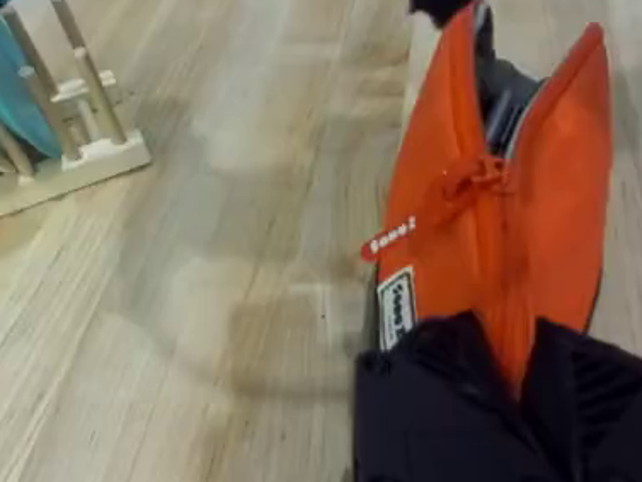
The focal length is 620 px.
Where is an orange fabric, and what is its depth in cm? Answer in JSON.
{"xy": [492, 220], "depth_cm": 19.8}
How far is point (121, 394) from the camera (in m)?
0.272
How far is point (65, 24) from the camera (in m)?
0.353
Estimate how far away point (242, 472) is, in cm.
24.8
